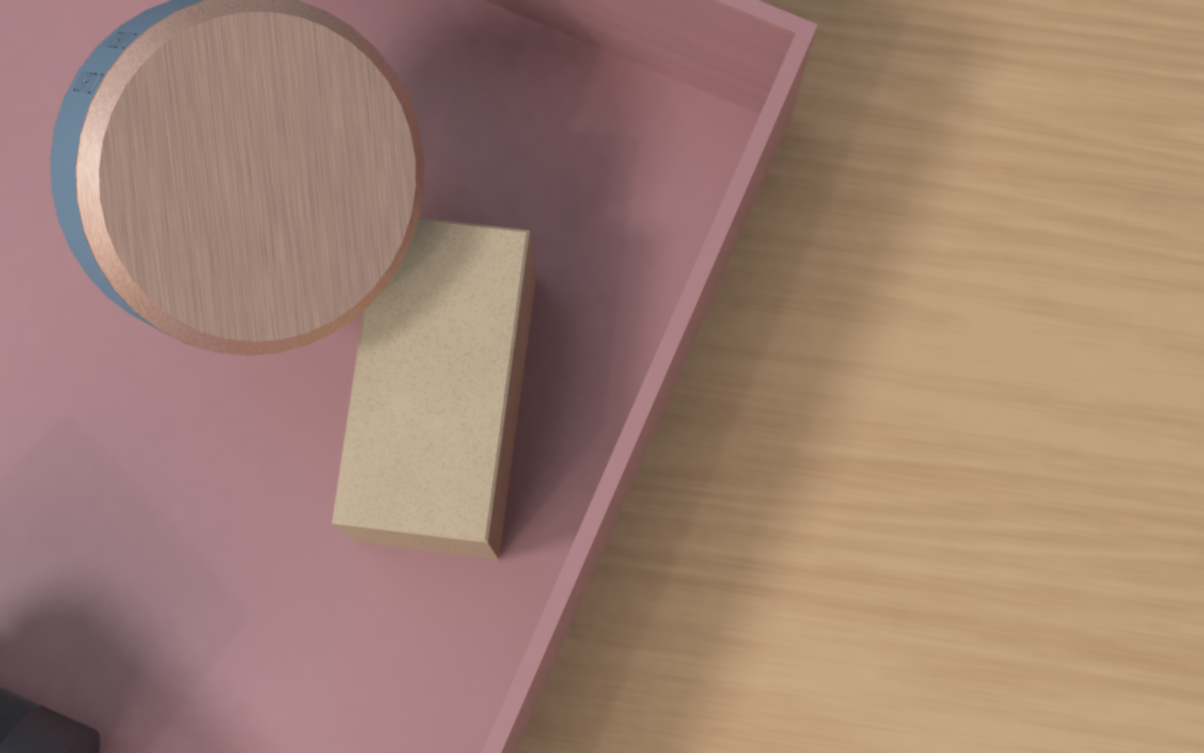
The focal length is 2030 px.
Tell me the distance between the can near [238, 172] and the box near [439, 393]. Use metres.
around 0.079 metres
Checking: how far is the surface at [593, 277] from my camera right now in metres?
around 0.570 metres
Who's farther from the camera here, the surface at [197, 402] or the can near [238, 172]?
the surface at [197, 402]
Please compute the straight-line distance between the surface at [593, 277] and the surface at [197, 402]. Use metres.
around 0.116 metres
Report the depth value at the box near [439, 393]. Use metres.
around 0.513 metres
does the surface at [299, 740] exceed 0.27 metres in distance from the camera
yes
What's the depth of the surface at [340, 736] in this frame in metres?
around 0.548 metres
